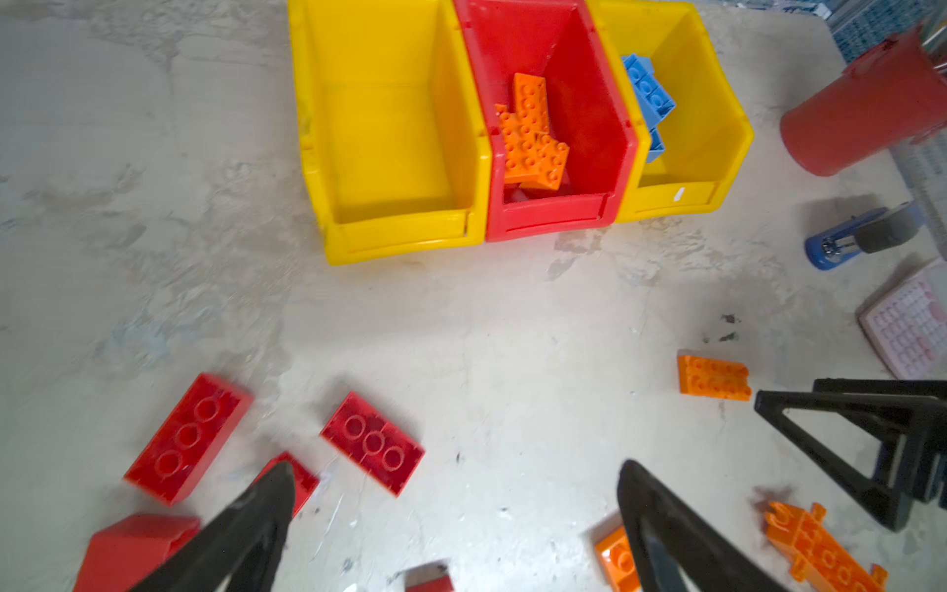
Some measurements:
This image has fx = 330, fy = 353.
Measuring each object's horizontal distance from the right edge of the image, which is farther, the orange brick seen at [518, 136] or the orange lego seen at [708, 377]?
Answer: the orange brick
If the orange brick seen at [518, 136] slides left in the image, does the sideways gap between it and the orange lego seen at [708, 377] get smaller?
Answer: no
